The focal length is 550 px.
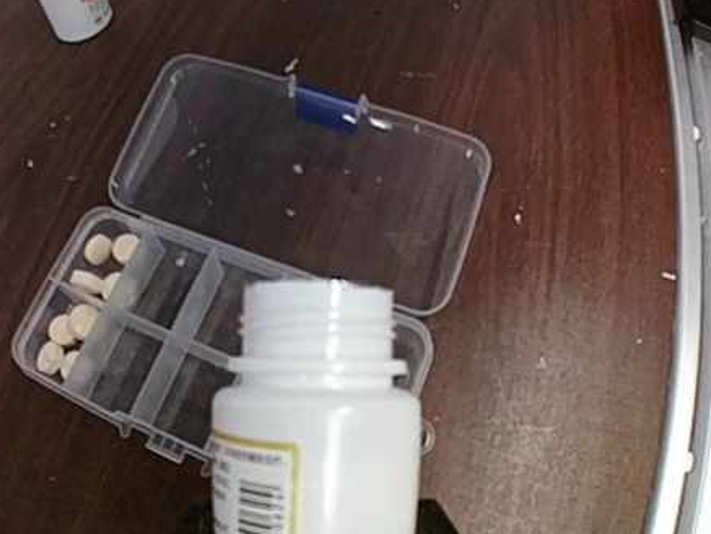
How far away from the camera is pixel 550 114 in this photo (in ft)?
0.746

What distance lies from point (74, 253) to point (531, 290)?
16.5 centimetres

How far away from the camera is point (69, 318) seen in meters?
0.172

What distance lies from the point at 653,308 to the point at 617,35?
6.14 inches

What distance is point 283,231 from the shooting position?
0.197 metres

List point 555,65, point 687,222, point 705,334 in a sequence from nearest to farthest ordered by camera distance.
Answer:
point 705,334 → point 687,222 → point 555,65

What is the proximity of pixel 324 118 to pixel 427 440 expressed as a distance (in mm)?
121

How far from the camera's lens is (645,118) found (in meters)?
0.231

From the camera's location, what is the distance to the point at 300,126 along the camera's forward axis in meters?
0.218

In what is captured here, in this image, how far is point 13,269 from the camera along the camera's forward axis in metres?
0.185

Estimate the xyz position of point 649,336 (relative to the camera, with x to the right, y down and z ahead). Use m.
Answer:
(0.111, 0.027, 0.186)

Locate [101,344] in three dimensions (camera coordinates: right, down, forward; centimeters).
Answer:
(-8.6, 2.7, 17.2)

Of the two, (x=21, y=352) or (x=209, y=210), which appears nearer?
(x=21, y=352)

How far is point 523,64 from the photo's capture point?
24.0 cm

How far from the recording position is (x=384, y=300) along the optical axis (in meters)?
0.084

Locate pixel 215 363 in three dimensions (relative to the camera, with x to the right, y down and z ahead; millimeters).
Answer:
(-46, 32, 175)

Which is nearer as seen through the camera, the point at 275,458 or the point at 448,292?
the point at 275,458

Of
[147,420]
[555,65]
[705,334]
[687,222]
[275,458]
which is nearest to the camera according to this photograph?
[275,458]

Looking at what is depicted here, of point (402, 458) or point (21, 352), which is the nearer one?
point (402, 458)

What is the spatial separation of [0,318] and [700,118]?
330mm

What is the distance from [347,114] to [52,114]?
138 mm

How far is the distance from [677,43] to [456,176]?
17.8 cm

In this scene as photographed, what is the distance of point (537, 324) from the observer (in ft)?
0.613
